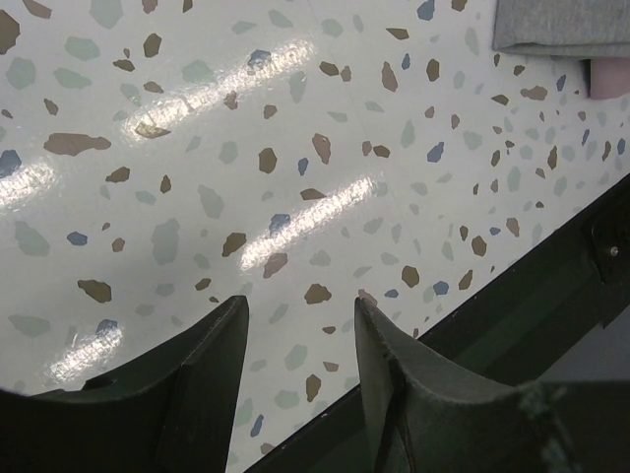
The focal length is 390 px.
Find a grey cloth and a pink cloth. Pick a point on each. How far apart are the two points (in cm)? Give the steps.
Grey cloth: at (574, 29), depth: about 30.7 cm
Pink cloth: at (608, 71), depth: about 32.1 cm
Offset across the image: about 4.7 cm
Depth offset = 32.1 - 30.7 = 1.4 cm
Straight-line distance = sqrt(offset across the image^2 + depth offset^2) = sqrt(4.7^2 + 1.4^2) = 4.9 cm
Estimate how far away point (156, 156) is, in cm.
22.2
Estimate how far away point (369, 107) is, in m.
0.269
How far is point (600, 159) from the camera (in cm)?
36.5
